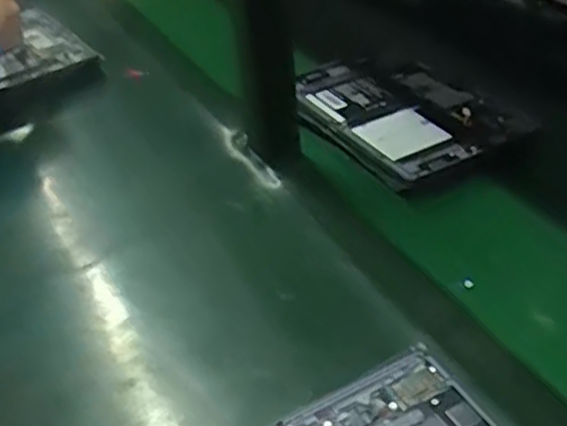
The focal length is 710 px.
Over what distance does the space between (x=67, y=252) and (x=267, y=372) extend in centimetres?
23.2

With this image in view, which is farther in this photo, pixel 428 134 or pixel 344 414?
pixel 428 134

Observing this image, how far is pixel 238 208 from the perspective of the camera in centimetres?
65.7

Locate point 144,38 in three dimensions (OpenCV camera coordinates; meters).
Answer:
(-0.236, -0.297, 1.226)

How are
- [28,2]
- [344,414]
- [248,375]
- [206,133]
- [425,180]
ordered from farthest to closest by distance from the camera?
[28,2]
[206,133]
[425,180]
[248,375]
[344,414]

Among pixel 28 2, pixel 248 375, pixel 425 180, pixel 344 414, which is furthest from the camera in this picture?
pixel 28 2

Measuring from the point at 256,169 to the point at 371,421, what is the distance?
12.91 inches

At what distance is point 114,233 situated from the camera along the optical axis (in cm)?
65.5

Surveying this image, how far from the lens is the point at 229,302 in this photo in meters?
0.57

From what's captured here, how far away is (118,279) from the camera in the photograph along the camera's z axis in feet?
1.93

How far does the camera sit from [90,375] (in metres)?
0.51

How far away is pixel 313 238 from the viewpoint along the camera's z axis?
0.60m

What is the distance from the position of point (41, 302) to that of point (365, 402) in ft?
0.93

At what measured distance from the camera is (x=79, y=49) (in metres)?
0.95

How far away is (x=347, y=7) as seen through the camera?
139.5cm

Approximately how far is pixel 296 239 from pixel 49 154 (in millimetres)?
377

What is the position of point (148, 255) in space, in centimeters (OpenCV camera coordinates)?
(-11.7, 3.7, 62.4)

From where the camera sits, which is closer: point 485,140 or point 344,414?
point 344,414

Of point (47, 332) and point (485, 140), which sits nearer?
point (47, 332)

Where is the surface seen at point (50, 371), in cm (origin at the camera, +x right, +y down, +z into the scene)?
(-16.5, 11.3, 51.5)

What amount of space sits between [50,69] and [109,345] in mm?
524

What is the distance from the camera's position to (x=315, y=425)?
1.388 ft
